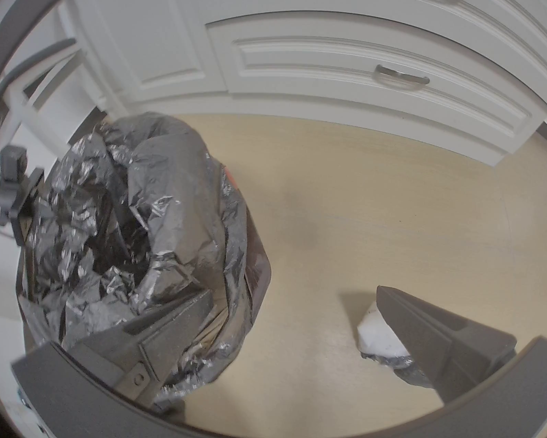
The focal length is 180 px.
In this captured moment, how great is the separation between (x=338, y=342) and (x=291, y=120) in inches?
19.74

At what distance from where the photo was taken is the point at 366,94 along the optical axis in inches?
11.42

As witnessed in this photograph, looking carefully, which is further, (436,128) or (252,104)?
(252,104)

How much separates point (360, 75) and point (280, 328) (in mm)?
489

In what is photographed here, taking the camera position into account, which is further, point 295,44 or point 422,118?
point 422,118

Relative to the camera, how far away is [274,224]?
336 millimetres

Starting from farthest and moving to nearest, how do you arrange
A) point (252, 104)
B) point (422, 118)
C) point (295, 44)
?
point (252, 104) > point (422, 118) > point (295, 44)

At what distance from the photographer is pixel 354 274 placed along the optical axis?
0.278 meters

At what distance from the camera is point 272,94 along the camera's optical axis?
1.235 feet

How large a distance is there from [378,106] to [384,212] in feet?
0.787

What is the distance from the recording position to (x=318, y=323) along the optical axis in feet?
0.860

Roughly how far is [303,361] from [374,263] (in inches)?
8.00

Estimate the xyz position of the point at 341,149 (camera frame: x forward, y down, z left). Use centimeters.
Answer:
(37.3, -16.1, -15.7)

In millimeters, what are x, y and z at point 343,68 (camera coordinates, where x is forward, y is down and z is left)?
(257, -293, -132)

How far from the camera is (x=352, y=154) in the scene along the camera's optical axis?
0.363 metres

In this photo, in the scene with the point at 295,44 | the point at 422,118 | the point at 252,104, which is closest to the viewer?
the point at 295,44

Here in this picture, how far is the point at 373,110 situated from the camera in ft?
1.059

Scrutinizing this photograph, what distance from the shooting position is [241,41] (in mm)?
257

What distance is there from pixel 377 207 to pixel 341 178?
0.311 ft

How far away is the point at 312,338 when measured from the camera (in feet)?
0.837

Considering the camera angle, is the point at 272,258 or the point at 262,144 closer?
the point at 272,258

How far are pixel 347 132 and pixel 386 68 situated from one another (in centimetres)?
18.2

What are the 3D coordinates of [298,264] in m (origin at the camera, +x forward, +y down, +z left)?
(0.302, 0.080, -0.042)
